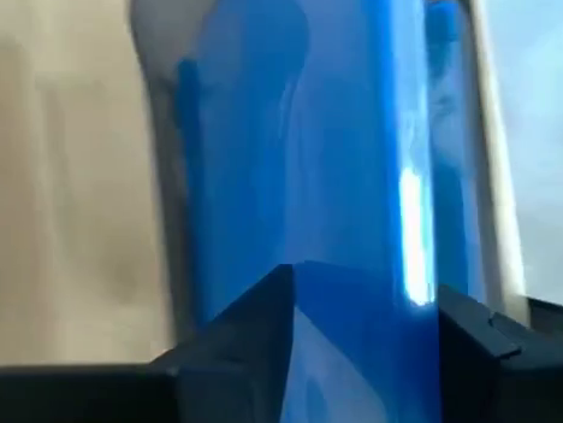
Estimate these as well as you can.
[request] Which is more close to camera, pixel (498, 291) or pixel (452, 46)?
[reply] pixel (452, 46)
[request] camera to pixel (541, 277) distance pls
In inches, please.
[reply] 11
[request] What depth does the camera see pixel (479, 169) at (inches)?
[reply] 10
